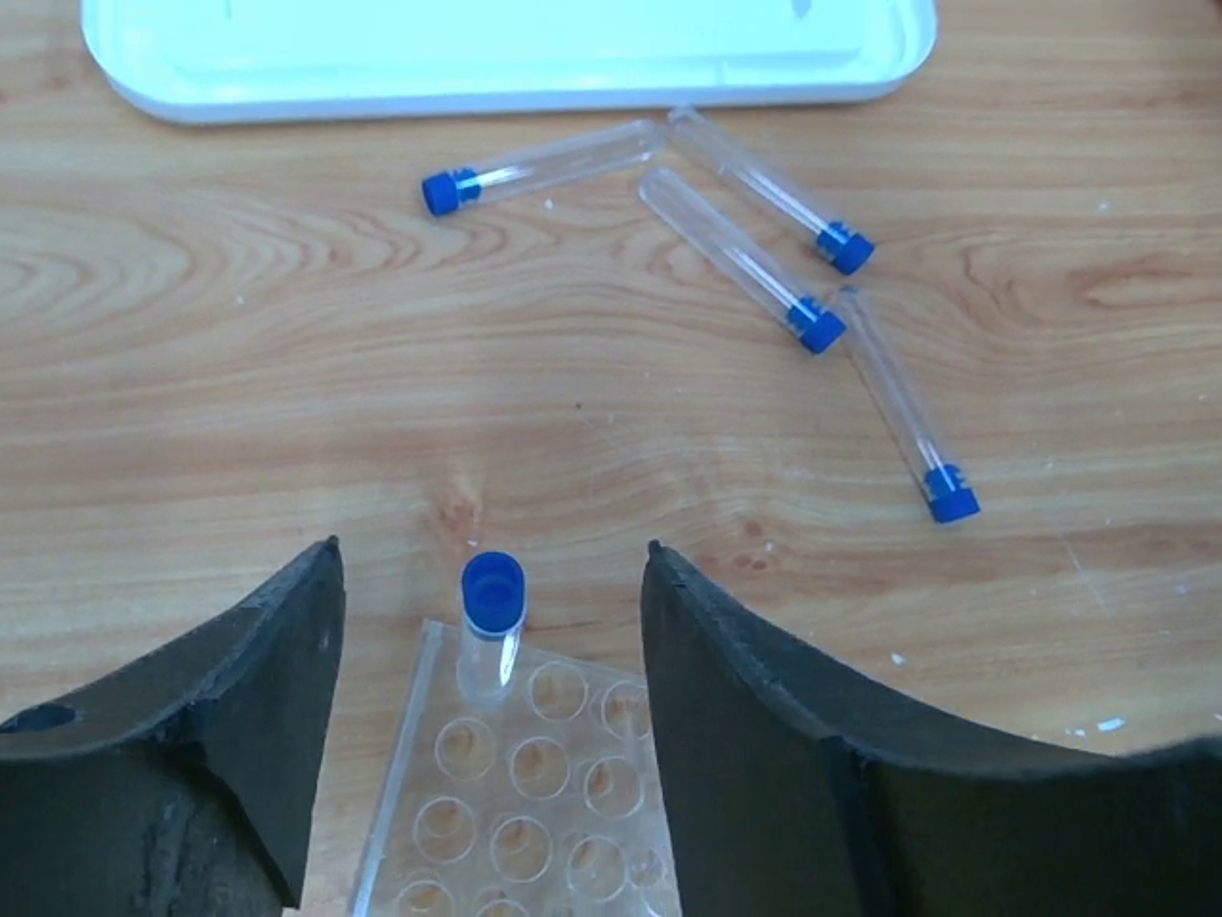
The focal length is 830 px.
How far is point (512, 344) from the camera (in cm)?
26.5
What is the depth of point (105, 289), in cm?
25.6
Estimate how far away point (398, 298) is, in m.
0.265
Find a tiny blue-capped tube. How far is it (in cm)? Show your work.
Position in the image: (699, 138)
Opposite edges: (671, 115), (865, 262)
Apparent span = sqrt((865 - 671)^2 + (262 - 115)^2) = 243 px
Real span: about 8.5 cm
Distance from the camera = focal length * real span / apparent span = 830 * 8.5 / 243 = 29.0 cm
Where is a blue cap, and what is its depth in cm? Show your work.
Position in the image: (491, 574)
Opposite edges: (493, 553), (493, 635)
Apparent span = 635 - 553 = 82 px
Real span: about 1.6 cm
Distance from the camera = focal length * real span / apparent span = 830 * 1.6 / 82 = 16.2 cm
